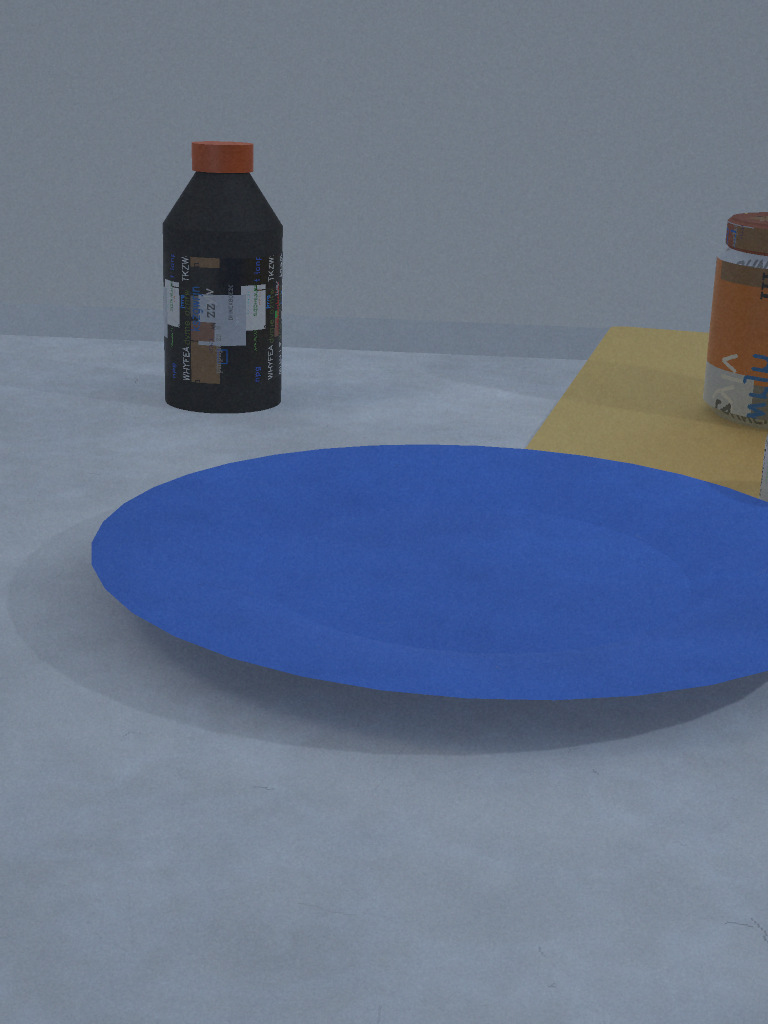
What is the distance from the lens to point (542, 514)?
55.6 cm

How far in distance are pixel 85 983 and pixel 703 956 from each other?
0.401 feet

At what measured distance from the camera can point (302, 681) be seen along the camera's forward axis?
16.31 inches

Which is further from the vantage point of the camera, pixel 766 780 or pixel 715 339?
pixel 715 339

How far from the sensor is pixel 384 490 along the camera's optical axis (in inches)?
22.35

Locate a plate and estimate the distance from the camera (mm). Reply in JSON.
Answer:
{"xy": [452, 570], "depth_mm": 492}

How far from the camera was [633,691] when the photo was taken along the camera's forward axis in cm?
37.7

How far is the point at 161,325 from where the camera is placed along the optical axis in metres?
4.987

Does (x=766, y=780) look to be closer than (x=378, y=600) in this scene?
Yes

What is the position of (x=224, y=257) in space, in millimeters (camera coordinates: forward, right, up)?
(694, -76, 121)

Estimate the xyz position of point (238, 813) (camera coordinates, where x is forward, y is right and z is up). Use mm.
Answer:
(341, -34, -71)

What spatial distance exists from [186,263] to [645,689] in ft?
1.295

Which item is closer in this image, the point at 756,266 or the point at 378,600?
the point at 378,600

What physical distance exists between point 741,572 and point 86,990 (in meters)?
0.281

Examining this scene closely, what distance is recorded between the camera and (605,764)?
0.371 m

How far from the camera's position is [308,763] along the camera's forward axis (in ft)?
1.202

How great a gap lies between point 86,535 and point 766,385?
34.7 cm

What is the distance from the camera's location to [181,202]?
703 millimetres
